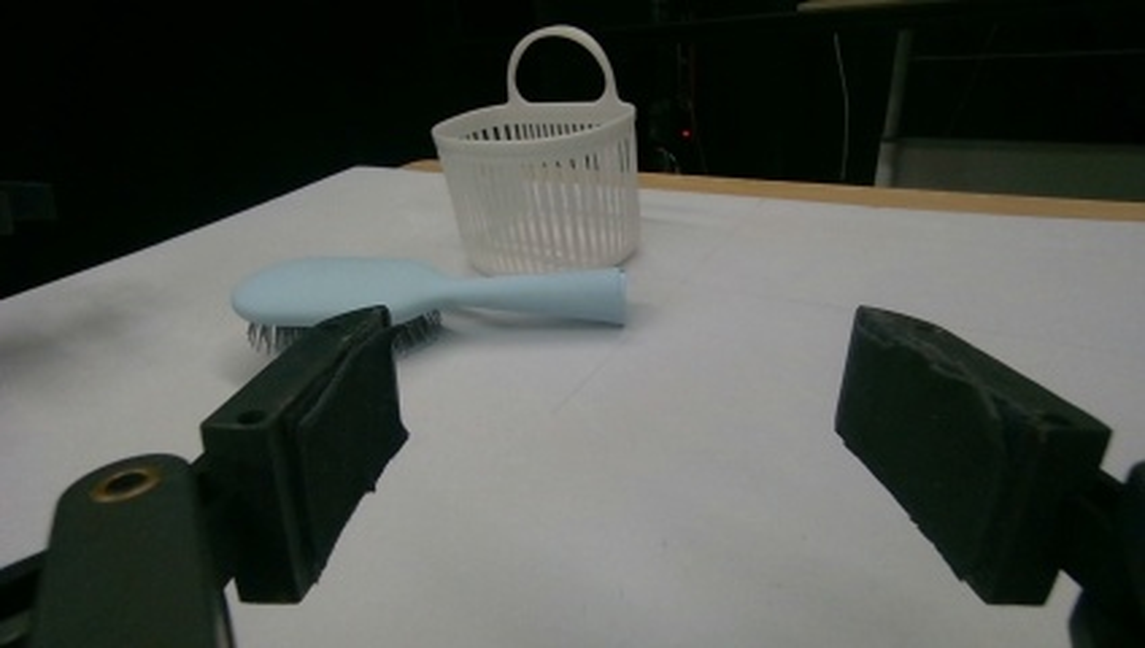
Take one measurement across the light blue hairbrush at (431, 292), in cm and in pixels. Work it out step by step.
Physical size: about 20.5 cm
Edges: (236, 308), (624, 277)
Size in the image = sqrt((624 - 236)^2 + (308 - 277)^2) = 389 px
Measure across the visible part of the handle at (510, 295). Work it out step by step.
Physical size: about 9.7 cm
Edges: (444, 295), (625, 295)
Size in the image = 625 - 444 = 181 px
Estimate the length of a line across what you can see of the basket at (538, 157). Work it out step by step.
Physical size: about 11.9 cm
Edges: (440, 157), (636, 143)
Size in the image = sqrt((636 - 440)^2 + (157 - 143)^2) = 196 px
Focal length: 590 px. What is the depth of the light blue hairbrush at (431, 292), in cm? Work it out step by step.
Distance = focal length * physical size / size in the image = 590 * 20.5 / 389 = 31.1 cm
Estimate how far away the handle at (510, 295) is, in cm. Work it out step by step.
Distance = focal length * physical size / size in the image = 590 * 9.7 / 181 = 31.6 cm
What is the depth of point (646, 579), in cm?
18.6
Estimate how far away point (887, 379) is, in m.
0.09
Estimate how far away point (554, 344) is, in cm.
31.3
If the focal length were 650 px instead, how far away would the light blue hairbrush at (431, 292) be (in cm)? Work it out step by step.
Distance = focal length * physical size / size in the image = 650 * 20.5 / 389 = 34.3 cm
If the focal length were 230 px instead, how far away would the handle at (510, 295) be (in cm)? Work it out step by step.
Distance = focal length * physical size / size in the image = 230 * 9.7 / 181 = 12.3 cm
